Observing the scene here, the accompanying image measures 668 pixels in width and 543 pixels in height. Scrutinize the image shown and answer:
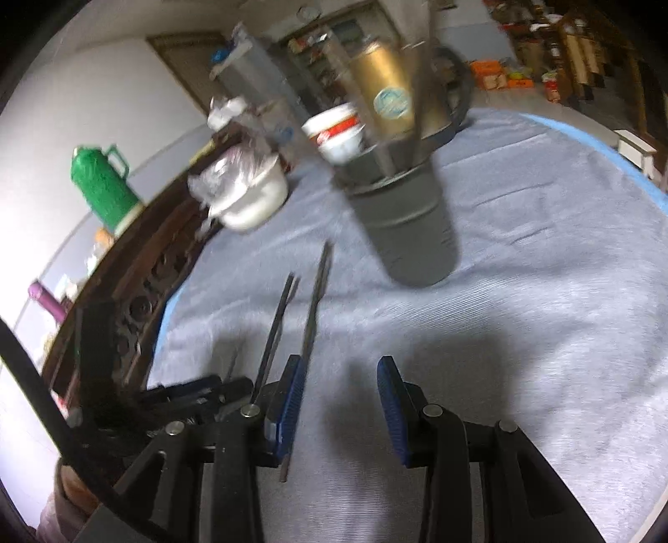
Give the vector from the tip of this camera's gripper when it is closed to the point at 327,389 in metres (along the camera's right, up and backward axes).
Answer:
(-0.009, -0.037, -0.061)

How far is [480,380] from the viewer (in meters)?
0.138

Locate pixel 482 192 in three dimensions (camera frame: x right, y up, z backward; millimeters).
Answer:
(162, 114, -238)

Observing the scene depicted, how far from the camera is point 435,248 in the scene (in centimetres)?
17.7

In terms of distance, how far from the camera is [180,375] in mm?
305

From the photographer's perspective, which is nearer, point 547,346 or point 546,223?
point 547,346

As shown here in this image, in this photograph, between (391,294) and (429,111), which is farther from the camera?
(429,111)

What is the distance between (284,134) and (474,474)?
232.2cm

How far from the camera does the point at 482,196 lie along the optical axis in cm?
23.5

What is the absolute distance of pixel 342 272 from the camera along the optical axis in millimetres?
267

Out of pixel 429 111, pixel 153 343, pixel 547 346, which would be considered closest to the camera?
pixel 547 346

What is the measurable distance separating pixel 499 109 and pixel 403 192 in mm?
510

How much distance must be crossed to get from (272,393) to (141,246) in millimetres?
575

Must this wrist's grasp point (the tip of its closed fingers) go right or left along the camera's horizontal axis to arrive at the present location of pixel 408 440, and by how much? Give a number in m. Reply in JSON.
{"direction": "right", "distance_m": 0.020}

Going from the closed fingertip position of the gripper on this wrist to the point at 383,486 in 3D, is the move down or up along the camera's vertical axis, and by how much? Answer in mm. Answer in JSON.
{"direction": "down", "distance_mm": 83}

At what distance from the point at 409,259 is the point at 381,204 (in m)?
0.052

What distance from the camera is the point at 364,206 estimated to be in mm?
155

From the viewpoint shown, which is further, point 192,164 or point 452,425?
point 192,164

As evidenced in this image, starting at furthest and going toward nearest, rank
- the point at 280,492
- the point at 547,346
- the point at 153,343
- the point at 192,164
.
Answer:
1. the point at 192,164
2. the point at 153,343
3. the point at 280,492
4. the point at 547,346

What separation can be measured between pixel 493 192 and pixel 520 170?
0.066 metres

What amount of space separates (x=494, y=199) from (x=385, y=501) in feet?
0.942

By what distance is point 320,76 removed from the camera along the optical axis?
120.76 inches

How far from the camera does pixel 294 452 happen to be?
167 mm

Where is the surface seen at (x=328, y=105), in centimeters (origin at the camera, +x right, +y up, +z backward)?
(-13.6, 270.2, -295.6)

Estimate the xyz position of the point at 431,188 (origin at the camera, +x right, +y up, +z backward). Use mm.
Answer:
(60, 68, -146)

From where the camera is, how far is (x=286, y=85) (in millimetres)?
1986

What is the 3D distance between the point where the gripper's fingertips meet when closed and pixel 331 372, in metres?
0.074
